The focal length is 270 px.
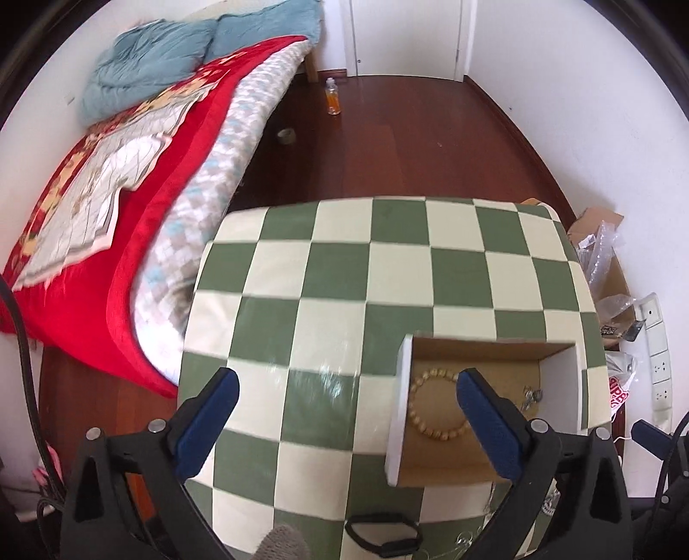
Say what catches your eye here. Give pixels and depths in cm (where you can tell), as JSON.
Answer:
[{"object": "red blanket", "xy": [142, 241], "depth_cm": 30.3}, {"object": "open cardboard box", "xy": [398, 405], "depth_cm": 17.8}, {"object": "black band", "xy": [383, 536]}, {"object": "wooden bead bracelet", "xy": [420, 409]}, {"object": "small bottle", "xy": [332, 97], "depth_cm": 114.1}]

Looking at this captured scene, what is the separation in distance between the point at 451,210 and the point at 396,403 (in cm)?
26.6

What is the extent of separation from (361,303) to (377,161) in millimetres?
931

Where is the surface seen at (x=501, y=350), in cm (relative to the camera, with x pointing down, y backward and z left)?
(5.4, -21.0, -14.3)

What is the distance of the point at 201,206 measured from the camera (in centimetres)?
38.5

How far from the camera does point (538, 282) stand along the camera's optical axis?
278 millimetres

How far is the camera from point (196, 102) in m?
0.513

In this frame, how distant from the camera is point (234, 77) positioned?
58.0 centimetres

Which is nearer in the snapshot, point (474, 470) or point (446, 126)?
point (474, 470)

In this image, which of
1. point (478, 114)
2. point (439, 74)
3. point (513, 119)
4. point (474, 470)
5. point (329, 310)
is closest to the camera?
point (474, 470)

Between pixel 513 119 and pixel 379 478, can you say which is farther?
pixel 513 119

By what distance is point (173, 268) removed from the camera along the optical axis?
12.90 inches

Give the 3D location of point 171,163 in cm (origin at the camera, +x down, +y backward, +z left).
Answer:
(-25.9, -39.8, 35.3)

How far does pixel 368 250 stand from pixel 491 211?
195mm

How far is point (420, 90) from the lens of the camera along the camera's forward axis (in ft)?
4.492

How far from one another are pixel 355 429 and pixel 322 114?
154.1 cm

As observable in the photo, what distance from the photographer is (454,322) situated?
0.880 ft

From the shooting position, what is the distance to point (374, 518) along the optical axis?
18.1 cm
